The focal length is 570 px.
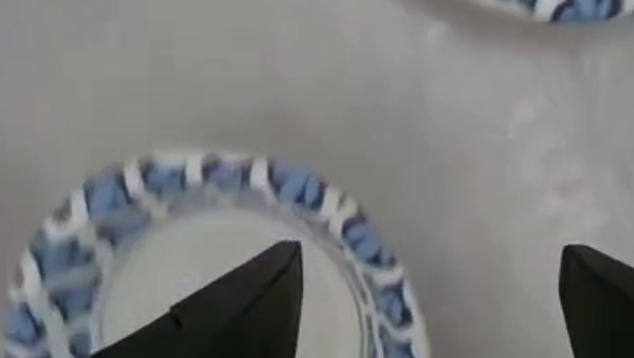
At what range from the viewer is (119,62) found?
0.969 ft

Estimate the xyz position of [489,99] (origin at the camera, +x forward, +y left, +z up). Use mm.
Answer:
(270, -84, 39)

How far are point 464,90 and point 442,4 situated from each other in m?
0.04

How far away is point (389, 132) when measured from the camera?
0.915 ft

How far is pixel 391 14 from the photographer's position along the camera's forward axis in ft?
0.90

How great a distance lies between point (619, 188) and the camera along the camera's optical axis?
0.26 meters

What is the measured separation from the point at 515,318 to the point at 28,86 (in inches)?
10.63

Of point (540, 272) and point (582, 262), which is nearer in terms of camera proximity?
point (582, 262)

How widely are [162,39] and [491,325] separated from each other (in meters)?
0.22

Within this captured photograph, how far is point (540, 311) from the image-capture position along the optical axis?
275 millimetres

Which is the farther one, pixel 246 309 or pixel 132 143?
pixel 132 143

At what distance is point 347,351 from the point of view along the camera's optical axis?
29.0 cm

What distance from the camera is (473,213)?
276 mm

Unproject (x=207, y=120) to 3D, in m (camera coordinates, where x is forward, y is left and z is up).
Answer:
(0.291, 0.053, 0.029)

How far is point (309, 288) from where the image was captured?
28.5 cm

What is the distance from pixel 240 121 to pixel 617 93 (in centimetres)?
18.3

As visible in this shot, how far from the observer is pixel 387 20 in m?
0.27

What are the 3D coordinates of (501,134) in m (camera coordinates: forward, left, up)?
(0.270, -0.090, 0.022)

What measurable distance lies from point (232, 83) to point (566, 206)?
0.17 meters

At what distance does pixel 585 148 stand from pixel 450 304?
3.98 inches
